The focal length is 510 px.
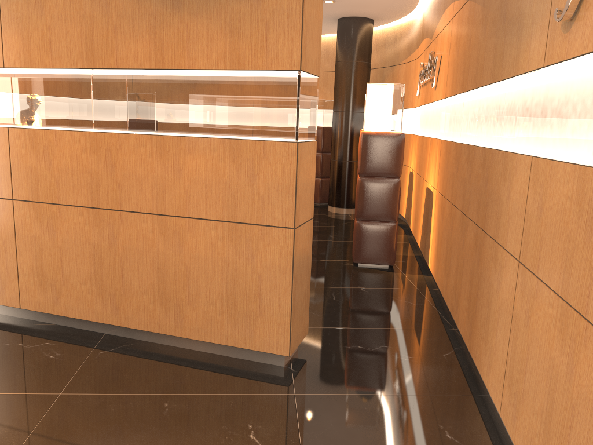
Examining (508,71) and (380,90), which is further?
(380,90)

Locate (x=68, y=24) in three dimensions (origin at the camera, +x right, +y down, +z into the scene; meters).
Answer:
(-1.48, -1.28, 3.33)

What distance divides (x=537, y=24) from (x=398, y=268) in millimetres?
3596

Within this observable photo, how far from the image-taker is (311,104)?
3.19 metres

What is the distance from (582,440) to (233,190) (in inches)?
85.9

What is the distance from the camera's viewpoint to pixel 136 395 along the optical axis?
9.61 feet

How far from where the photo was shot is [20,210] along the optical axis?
12.2 feet

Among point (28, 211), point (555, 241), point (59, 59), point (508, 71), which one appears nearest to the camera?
point (555, 241)

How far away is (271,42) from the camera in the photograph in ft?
9.65

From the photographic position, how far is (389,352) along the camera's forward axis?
3.62 m

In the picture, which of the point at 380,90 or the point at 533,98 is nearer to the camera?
the point at 533,98

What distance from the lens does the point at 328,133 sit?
9750mm

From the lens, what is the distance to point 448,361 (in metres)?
3.51

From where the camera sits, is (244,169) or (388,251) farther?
(388,251)

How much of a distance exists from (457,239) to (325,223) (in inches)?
166

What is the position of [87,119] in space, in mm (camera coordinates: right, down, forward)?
(-1388, -687, 3413)

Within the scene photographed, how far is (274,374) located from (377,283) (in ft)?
7.24

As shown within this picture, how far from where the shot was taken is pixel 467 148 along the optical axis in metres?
3.88

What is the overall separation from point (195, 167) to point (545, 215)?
201 cm

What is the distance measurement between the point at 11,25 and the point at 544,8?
3277 mm

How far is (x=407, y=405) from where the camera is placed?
2.94 metres

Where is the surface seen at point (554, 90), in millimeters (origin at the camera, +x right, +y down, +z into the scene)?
(1109, -566, 2208)

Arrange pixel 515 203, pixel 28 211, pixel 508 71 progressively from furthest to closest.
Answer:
pixel 28 211 → pixel 508 71 → pixel 515 203
